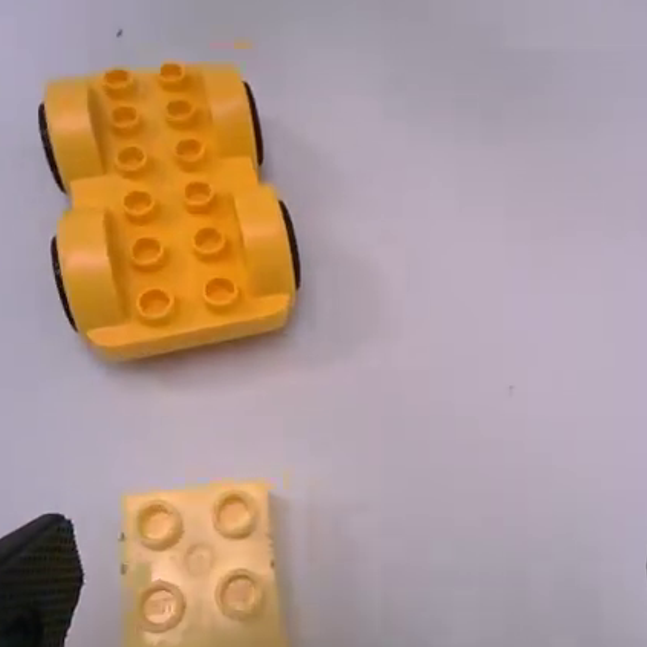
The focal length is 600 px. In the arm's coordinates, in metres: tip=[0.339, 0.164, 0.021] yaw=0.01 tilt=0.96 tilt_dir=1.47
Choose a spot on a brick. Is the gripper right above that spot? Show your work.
Brick: pixel (201, 592)
Where the gripper would land: (328, 583)
Error right in the image ≈ -0.029 m
Error up in the image ≈ -0.004 m
Image right, in the arm's axes = (cos(yaw), sin(yaw)) = (cos(0.01), sin(0.01)) = (1.000, 0.010)
Image up, in the arm's axes = (-sin(yaw), cos(yaw)) = (-0.010, 1.000)
Move = error right · image right + error up · image up = -0.029 · (1.000, 0.010) + (-0.004) · (-0.010, 1.000) = (-0.029, -0.004) m
Target = tip + move = (0.339, 0.164) + (-0.029, -0.004) = (0.310, 0.160) m
Distance to move = √((-0.029)² + (-0.004)²) = 0.029 m
Lined up (within 0.02 m)? 0.029 ≥ 0.02, so no
